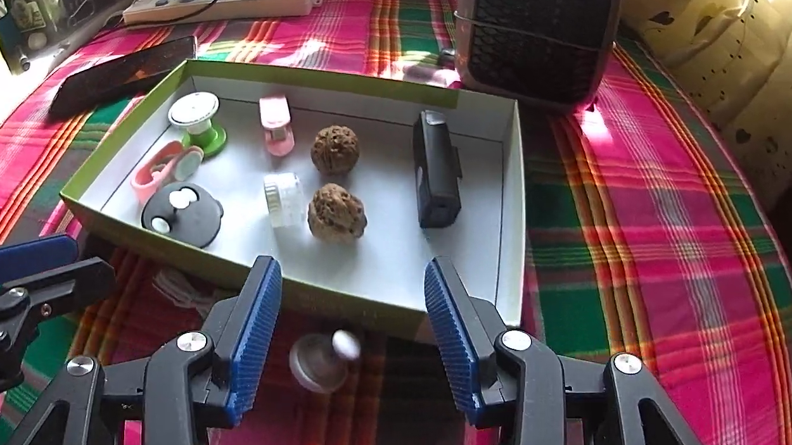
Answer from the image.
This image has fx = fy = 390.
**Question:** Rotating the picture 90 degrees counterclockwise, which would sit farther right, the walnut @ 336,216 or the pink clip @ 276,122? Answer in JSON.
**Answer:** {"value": "the walnut"}

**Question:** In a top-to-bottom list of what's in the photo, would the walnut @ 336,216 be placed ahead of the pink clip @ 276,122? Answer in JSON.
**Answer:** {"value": "no"}

